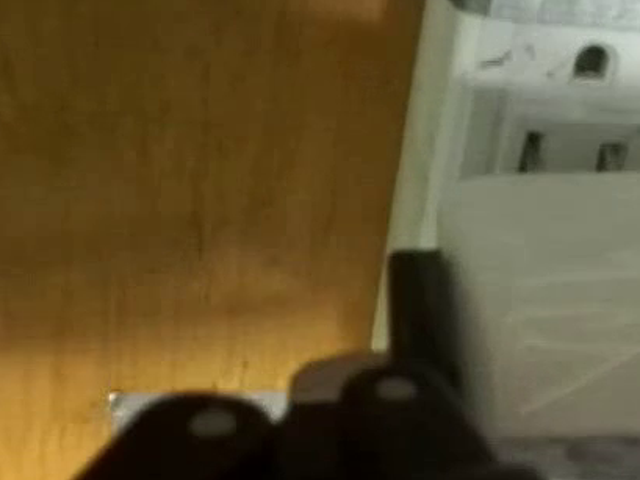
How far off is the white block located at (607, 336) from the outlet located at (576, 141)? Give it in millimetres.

40

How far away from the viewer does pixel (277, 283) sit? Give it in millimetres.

215

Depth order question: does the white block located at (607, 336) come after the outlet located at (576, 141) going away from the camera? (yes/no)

No

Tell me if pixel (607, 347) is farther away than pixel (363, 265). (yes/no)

No

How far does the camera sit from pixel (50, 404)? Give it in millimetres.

221

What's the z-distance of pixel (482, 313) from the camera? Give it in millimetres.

156

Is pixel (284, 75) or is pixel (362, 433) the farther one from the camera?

pixel (284, 75)

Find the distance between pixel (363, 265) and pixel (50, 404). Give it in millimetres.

65

